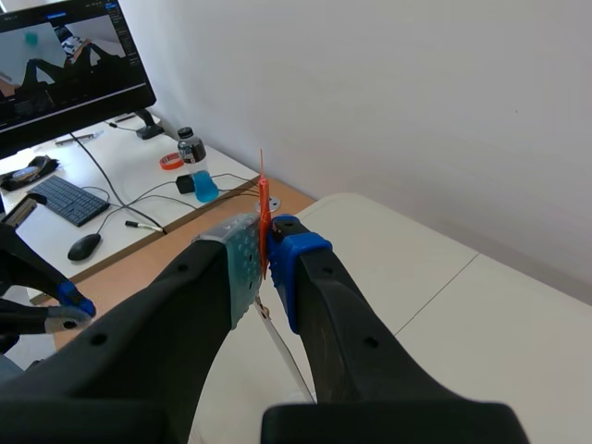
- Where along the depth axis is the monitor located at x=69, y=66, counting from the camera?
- Somewhere near 1148 millimeters.
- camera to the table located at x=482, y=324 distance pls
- The table located at x=482, y=324 sits about 414 millimeters away.
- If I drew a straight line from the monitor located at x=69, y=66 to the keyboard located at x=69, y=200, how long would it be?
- They're about 432 millimeters apart.
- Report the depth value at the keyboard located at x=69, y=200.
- Roughly 1188 millimeters.
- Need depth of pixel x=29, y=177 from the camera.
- It's roughly 1352 millimeters from the lens.
